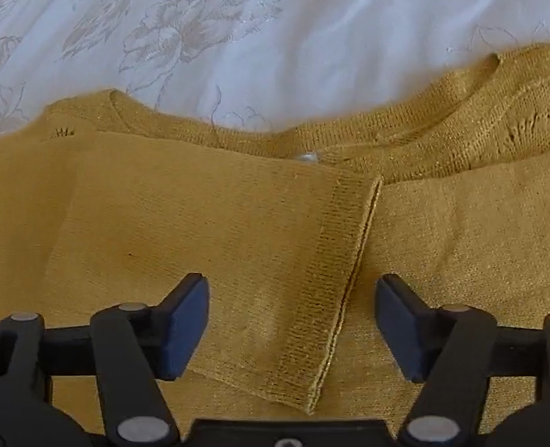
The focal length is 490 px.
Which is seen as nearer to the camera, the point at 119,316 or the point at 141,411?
the point at 141,411

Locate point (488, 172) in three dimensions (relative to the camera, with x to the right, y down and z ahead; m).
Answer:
(0.071, -0.016, 0.151)

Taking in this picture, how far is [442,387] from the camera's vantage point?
0.068 metres

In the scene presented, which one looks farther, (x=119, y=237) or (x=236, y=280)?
(x=119, y=237)

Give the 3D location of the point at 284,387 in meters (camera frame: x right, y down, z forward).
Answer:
(0.003, 0.055, 0.159)

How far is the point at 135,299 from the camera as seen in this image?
19.3cm

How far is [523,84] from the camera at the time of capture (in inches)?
6.17

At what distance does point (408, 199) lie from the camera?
0.160m

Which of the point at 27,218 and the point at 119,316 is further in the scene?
the point at 27,218

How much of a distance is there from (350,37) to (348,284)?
0.358 feet

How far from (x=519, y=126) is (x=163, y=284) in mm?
147

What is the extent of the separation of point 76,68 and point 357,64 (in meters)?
0.177

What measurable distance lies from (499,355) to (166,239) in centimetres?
14.3

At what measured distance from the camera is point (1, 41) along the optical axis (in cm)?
33.9

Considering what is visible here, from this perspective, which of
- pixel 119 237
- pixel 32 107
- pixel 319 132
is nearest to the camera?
pixel 319 132

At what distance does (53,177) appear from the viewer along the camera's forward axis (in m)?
0.240

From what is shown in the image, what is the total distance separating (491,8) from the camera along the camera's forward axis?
0.176 metres

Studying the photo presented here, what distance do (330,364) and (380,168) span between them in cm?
7.0

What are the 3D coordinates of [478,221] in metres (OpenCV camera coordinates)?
(0.065, 0.000, 0.148)

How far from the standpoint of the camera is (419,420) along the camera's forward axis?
0.061 m

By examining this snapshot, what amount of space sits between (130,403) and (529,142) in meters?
0.148

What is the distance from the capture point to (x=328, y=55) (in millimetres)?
203

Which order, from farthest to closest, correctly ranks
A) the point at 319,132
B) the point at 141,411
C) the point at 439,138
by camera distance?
the point at 319,132 > the point at 439,138 > the point at 141,411
